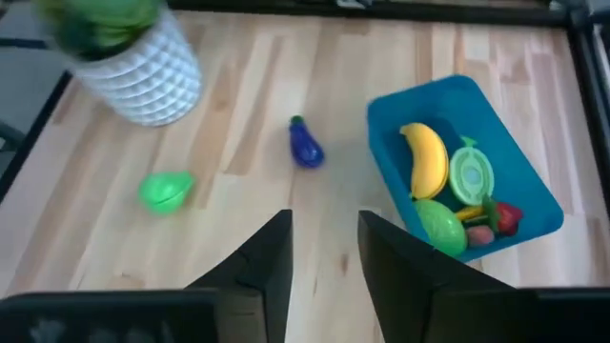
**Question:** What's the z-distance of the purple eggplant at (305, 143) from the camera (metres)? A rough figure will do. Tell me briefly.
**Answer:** Along the camera's viewing axis, the purple eggplant at (305, 143) is 0.37 metres out.

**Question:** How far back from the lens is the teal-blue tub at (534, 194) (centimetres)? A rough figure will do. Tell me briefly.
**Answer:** Along the camera's viewing axis, the teal-blue tub at (534, 194) is 30 centimetres out.

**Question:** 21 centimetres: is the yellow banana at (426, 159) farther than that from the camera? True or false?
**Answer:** True

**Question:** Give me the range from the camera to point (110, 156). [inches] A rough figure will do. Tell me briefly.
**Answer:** From where the picture was taken, point (110, 156) is about 16 inches away.

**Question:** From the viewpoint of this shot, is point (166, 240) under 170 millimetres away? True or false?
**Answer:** False

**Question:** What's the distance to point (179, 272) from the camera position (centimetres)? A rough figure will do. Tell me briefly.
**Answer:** From the viewpoint of this photo, point (179, 272) is 35 centimetres away.

